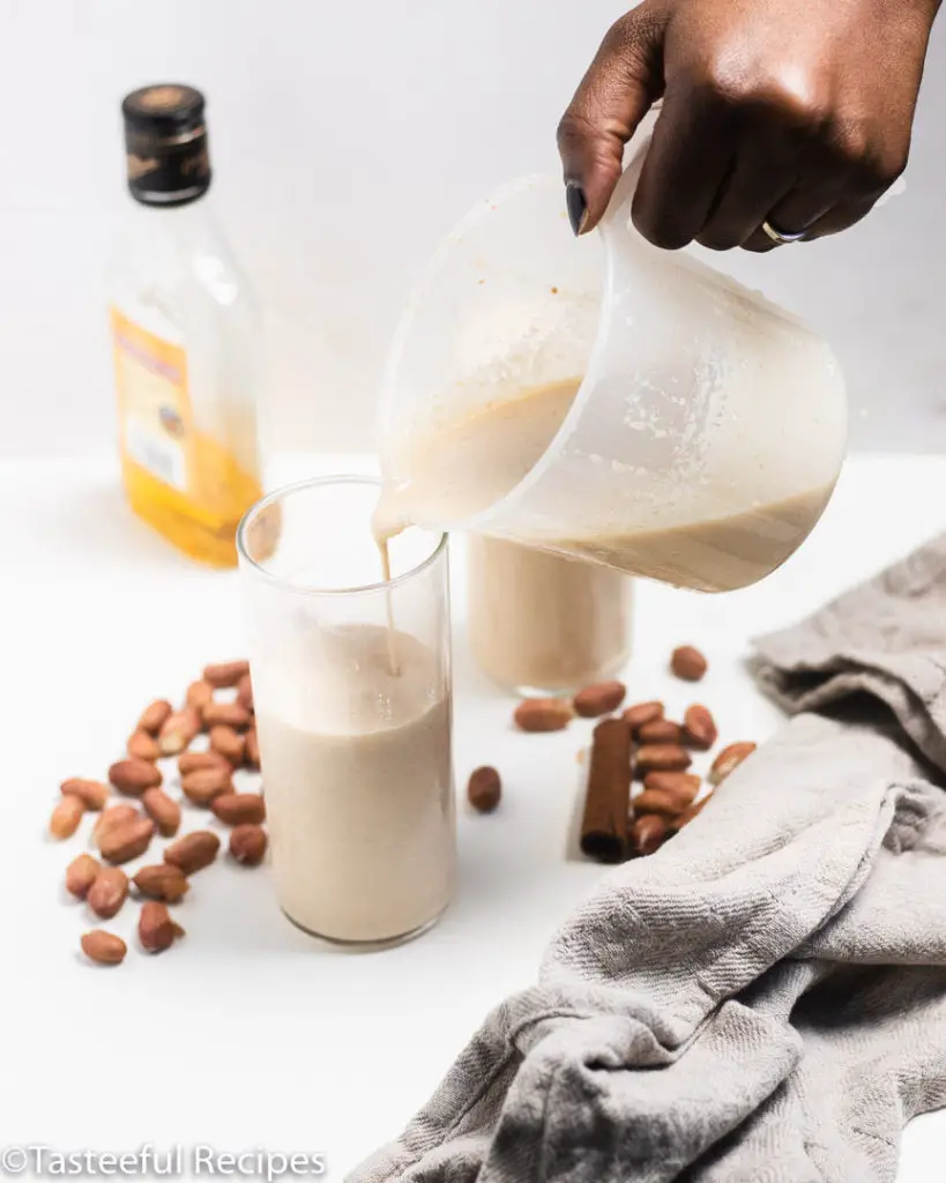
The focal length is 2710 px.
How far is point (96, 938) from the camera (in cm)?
83.7
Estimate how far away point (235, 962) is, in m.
0.841
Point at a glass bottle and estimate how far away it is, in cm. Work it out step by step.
Position in the image: (183, 336)
Edges: (161, 88), (200, 559)
Span in pixels = √((200 − 161)² + (559 − 88)²) = 473 px
Real span ≈ 17.1 cm
Depth = focal length × real span ÷ span in pixels = 2710 × 17.1 ÷ 473 = 98.0 cm
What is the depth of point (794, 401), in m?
0.786
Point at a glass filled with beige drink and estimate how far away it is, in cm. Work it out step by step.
Position in the image: (351, 711)
Edges: (327, 481), (377, 945)
Span in pixels = √((377 − 327)² + (945 − 481)²) = 467 px
Real span ≈ 14.2 cm
Depth = focal length × real span ÷ span in pixels = 2710 × 14.2 ÷ 467 = 82.4 cm
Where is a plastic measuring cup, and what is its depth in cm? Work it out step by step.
Position in the image: (643, 404)
Edges: (419, 284), (825, 504)
Span in pixels = √((825 − 419)² + (504 − 284)²) = 462 px
Real span ≈ 13.3 cm
Depth = focal length × real span ÷ span in pixels = 2710 × 13.3 ÷ 462 = 78.0 cm
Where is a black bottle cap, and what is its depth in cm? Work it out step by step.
Position in the image: (165, 144)
Edges: (161, 84), (170, 205)
Span in pixels = √((170 − 161)² + (205 − 84)²) = 121 px
Real span ≈ 4.1 cm
Depth = focal length × real span ÷ span in pixels = 2710 × 4.1 ÷ 121 = 91.8 cm
